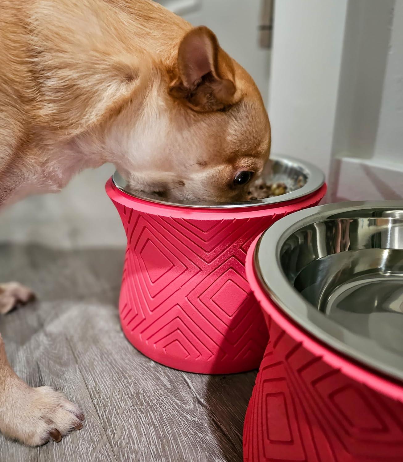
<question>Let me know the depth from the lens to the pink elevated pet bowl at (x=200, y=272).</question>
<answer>36.6 centimeters</answer>
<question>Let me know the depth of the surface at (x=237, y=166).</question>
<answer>38.5 centimeters</answer>
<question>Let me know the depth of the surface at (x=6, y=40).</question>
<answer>34.2 centimeters</answer>
